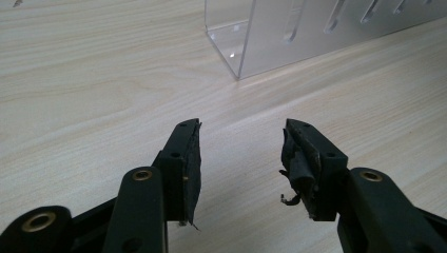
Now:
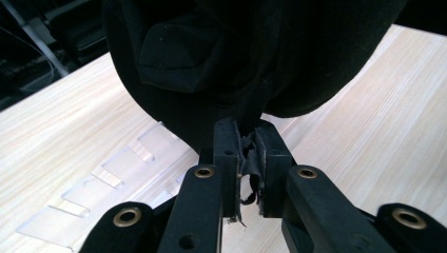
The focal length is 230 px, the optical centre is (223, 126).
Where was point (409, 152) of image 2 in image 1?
out of view
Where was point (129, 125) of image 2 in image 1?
out of view
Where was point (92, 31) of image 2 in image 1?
out of view
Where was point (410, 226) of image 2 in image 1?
on the gripper
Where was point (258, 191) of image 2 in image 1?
on the gripper
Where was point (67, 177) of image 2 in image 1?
out of view
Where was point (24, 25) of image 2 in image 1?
out of view
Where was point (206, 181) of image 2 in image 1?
on the gripper
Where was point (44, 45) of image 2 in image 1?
out of view
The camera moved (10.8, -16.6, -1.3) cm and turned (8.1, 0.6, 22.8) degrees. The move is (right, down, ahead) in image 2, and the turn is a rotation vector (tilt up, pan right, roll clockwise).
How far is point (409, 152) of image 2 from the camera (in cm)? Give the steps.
Match in image 1: out of view, so can't triangulate
Depth ≈ 24.8 cm
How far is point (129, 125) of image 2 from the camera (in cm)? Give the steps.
Match in image 1: out of view, so can't triangulate
Depth ≈ 33.0 cm
